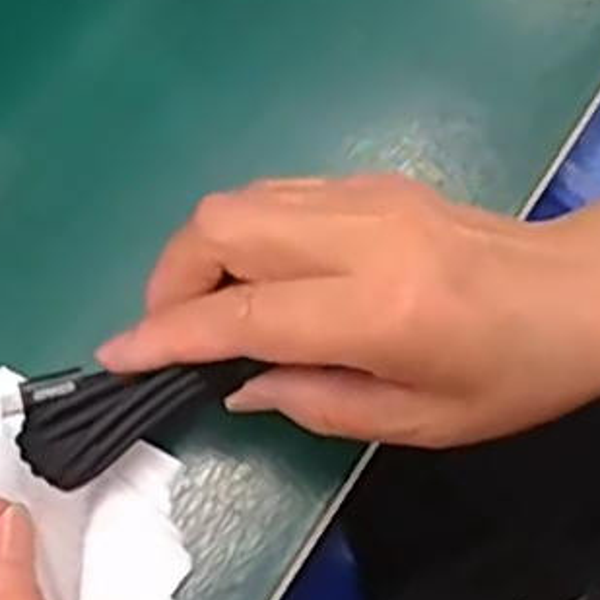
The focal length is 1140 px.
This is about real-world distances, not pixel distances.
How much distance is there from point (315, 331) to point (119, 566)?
0.356ft

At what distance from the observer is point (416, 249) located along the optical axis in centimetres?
30.5

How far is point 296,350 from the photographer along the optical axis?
11.86 inches

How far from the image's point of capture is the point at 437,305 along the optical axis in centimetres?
30.0

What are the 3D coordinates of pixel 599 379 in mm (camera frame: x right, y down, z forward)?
(79, 21, 322)

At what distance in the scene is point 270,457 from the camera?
382mm

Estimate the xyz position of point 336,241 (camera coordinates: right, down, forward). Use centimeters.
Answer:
(0.9, -1.6, 30.6)

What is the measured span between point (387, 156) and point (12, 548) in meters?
0.20

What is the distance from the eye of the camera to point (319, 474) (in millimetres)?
385

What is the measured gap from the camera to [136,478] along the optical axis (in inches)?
14.37

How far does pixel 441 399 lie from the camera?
12.46 inches

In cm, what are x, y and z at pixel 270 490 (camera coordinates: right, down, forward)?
(-1.0, 6.2, 38.2)

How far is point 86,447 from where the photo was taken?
319mm

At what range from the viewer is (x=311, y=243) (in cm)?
30.6
